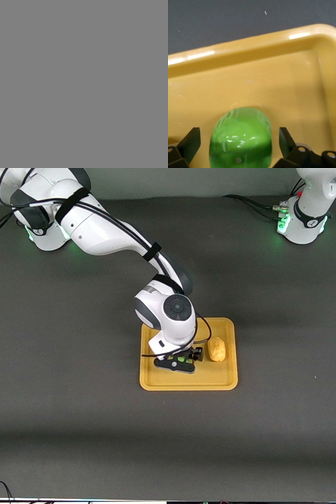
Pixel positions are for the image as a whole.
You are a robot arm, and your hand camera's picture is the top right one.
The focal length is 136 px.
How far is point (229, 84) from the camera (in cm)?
18.4
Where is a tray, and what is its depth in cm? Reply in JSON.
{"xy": [238, 52], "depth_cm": 16.4}
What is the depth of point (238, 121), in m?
0.13
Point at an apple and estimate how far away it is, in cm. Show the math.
Location: (240, 134)
Edges: (211, 137), (271, 137)
Size in pixels = 271 - 211 = 60 px
Actual size ~ 6.0 cm
Depth = focal length * actual size / size in pixels = 136 * 6.0 / 60 = 13.6 cm
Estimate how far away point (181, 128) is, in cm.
18.7
